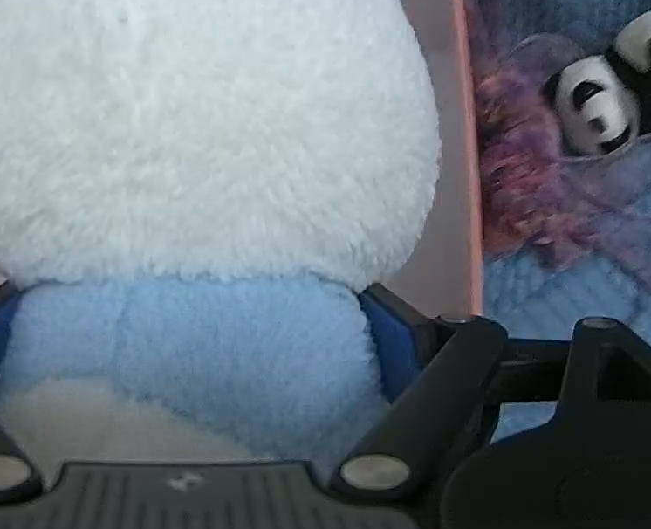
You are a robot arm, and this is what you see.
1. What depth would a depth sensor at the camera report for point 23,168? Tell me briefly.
The depth is 3.8in.
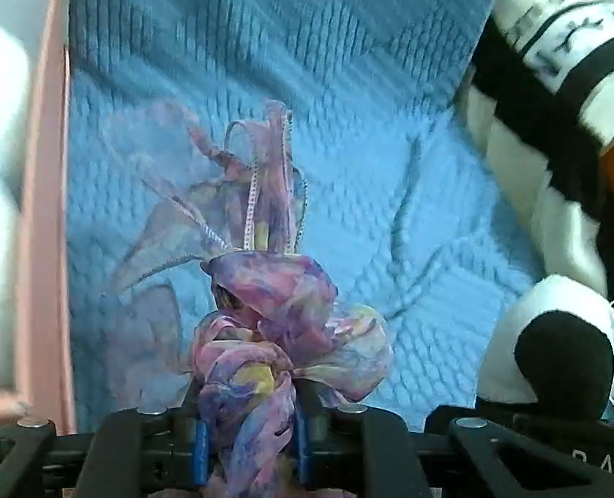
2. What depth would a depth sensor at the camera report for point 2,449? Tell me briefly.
The depth is 3.2in.
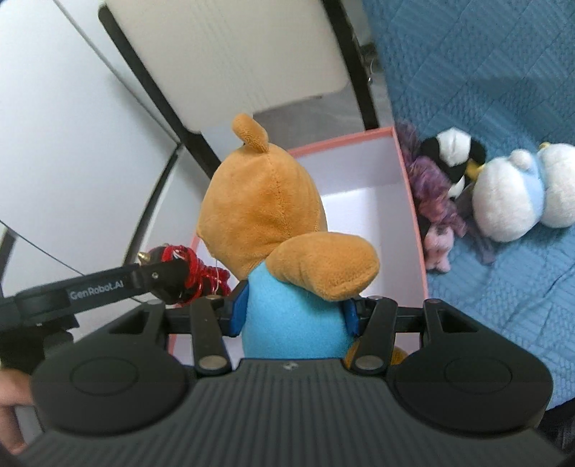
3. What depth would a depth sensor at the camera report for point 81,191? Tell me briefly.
The depth is 13.0in.
